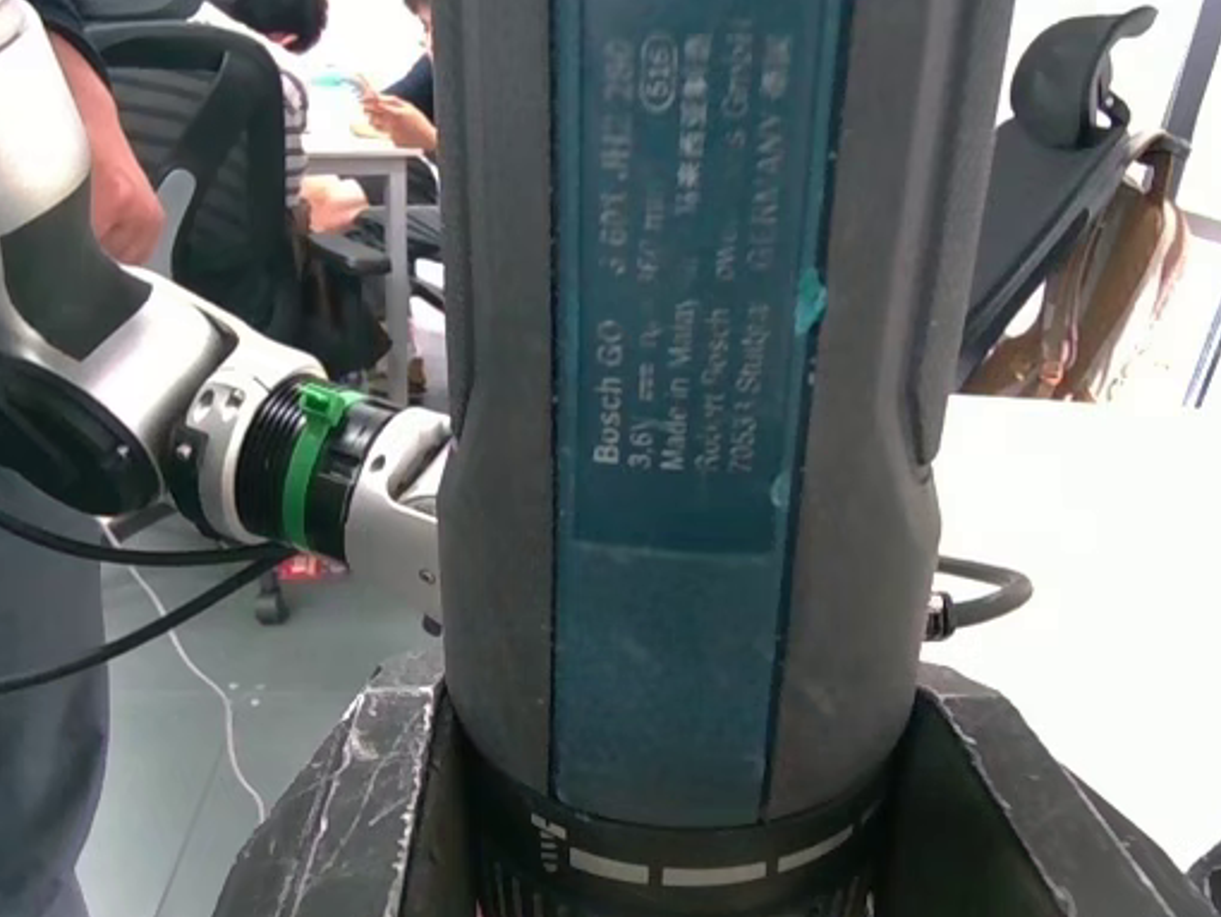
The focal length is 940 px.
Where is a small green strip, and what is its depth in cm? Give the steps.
Pixel: (324, 403)
Endpoints: (282, 524), (333, 389)
Size in pixels = √((333 − 282)² + (524 − 389)²) = 144 px
Real size ≈ 4.3 cm
Distance from the camera = focal length × real size / size in pixels = 940 × 4.3 / 144 = 28.1 cm
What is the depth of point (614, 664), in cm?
6.4
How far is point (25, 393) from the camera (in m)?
0.271
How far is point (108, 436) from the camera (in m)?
0.274
